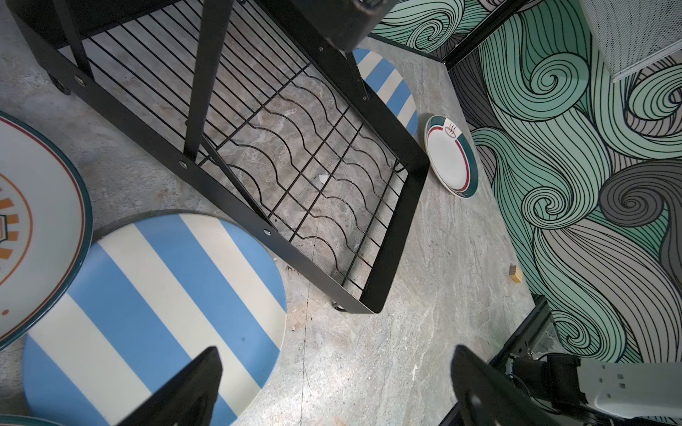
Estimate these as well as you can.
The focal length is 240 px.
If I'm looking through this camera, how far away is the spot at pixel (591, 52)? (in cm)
About 54.9 cm.
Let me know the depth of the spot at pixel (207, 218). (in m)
About 0.262 m.
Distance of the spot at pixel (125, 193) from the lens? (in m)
About 0.238 m.
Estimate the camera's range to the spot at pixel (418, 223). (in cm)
About 46.9 cm.
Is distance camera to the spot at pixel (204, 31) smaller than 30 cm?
Yes.
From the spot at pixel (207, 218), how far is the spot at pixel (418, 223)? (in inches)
About 14.4 in.
